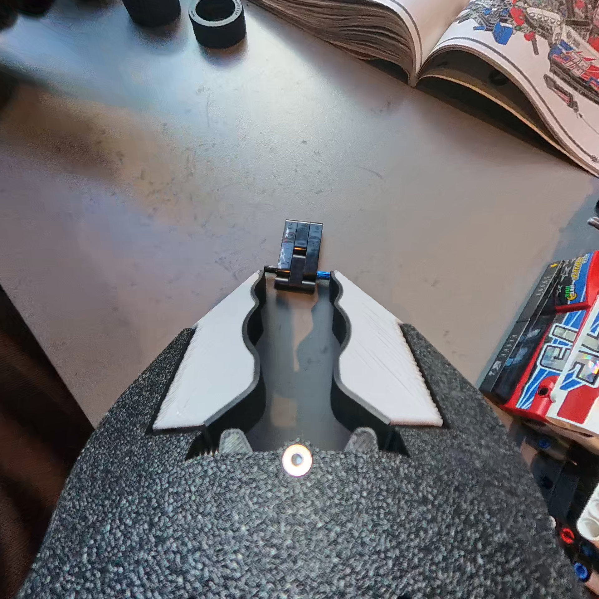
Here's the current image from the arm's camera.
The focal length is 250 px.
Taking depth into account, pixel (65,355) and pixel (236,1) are 28 cm apart.
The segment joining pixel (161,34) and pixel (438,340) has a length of 32 cm.
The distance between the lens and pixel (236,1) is 20 cm.
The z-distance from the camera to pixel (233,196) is 17 cm.
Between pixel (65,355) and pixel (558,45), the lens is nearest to pixel (65,355).
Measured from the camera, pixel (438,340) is 15 cm away.
